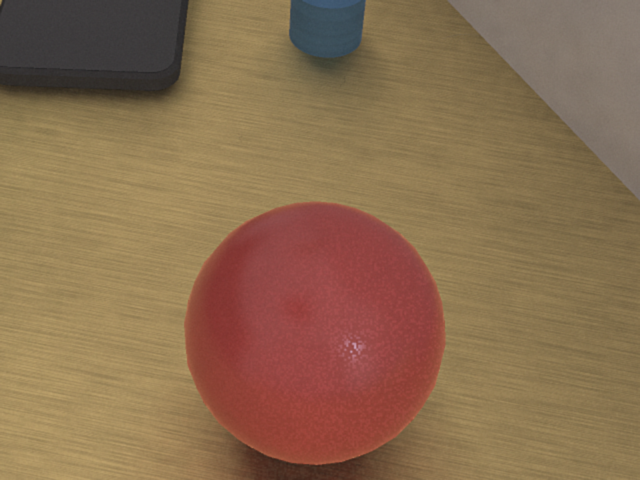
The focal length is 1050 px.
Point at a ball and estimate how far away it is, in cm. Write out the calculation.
Position in the image: (314, 333)
Edges: (206, 261), (423, 405)
Size in the image = sqrt((423 - 206)^2 + (405 - 261)^2) = 260 px
Real size ≈ 6.4 cm
Distance from the camera = focal length * real size / size in the image = 1050 * 6.4 / 260 = 25.8 cm
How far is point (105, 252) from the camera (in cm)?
33.0
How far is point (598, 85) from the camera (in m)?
0.364
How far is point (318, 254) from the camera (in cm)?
24.5
